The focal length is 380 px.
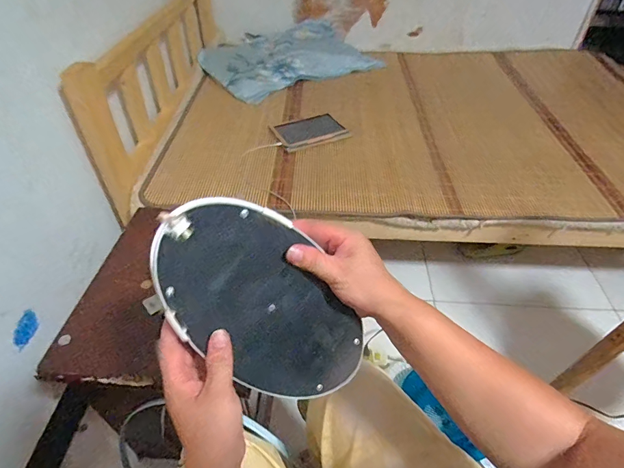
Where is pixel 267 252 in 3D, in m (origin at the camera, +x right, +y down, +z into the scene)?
(-0.041, 0.017, 0.355)

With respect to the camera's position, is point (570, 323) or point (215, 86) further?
point (215, 86)

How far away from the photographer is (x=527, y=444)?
314 millimetres

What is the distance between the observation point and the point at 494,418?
0.328 metres

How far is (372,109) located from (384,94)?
0.119 meters

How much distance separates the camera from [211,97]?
1446mm

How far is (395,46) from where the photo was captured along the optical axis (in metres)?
1.789

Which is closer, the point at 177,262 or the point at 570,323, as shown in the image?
the point at 177,262

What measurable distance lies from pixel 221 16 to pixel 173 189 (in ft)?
3.636

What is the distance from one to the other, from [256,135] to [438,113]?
2.111 ft

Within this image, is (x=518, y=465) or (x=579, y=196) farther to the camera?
(x=579, y=196)

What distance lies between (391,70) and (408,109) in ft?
1.024

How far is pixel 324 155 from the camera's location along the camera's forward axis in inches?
47.08

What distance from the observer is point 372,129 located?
131.0 cm

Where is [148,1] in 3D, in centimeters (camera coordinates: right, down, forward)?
(-54.1, -76.7, 126.5)

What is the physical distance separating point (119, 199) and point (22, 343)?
0.420 meters

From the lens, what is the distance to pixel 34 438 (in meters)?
0.865

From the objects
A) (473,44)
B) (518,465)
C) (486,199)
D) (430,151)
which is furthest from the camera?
(473,44)

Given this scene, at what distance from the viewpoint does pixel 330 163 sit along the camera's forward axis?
1.174 m

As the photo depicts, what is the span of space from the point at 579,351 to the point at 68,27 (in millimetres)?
1633

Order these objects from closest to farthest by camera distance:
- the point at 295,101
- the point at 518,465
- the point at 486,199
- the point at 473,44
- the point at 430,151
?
the point at 518,465 → the point at 486,199 → the point at 430,151 → the point at 295,101 → the point at 473,44

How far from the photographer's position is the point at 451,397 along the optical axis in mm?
347

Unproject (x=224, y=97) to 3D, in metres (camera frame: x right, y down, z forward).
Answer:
(-0.331, -0.513, 1.441)
